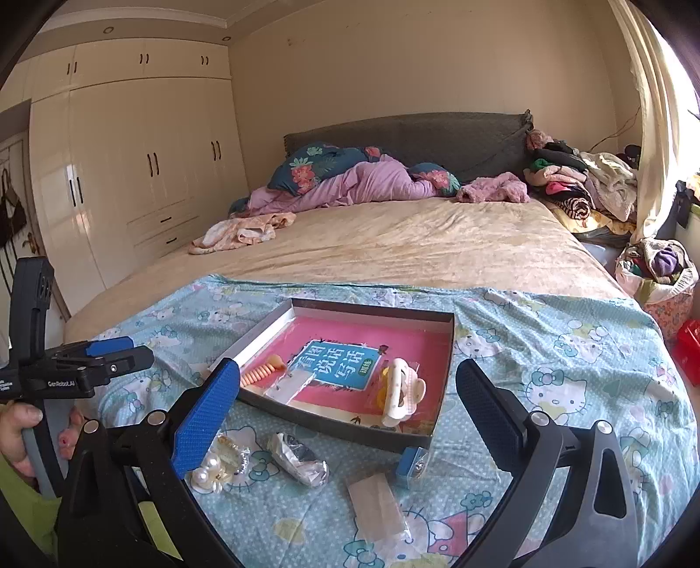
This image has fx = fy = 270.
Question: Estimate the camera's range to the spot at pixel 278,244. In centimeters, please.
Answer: 98.5 cm

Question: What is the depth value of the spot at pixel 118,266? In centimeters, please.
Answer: 157.3 cm

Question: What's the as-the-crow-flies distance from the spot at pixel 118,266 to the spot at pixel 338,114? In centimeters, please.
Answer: 233.8 cm

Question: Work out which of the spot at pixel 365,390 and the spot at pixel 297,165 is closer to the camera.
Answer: the spot at pixel 365,390

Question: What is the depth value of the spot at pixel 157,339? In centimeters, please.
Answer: 48.6 cm

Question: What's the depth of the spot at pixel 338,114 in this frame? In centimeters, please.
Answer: 211.4 cm

